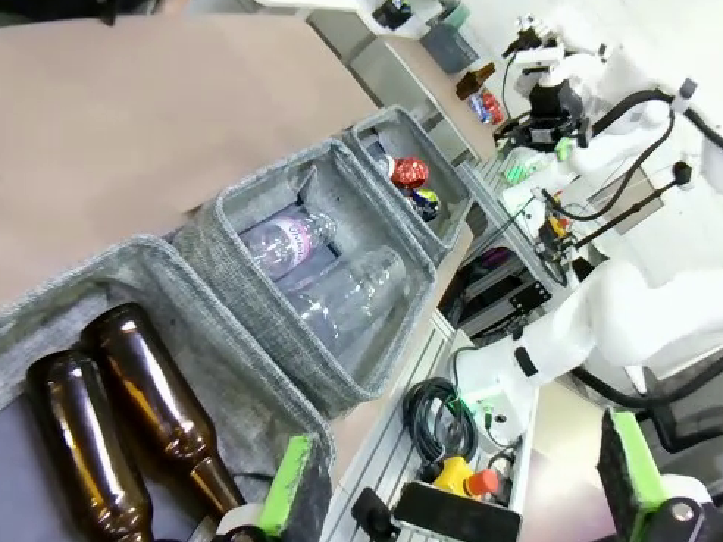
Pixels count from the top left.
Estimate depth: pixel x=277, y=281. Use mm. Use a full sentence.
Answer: The distance from the camera to pixel x=277, y=281 is 562 mm.
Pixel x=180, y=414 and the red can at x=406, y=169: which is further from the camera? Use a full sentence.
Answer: Between pixel x=180, y=414 and the red can at x=406, y=169, the more distant from the lens is the red can at x=406, y=169.
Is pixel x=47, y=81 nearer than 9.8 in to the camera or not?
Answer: No.
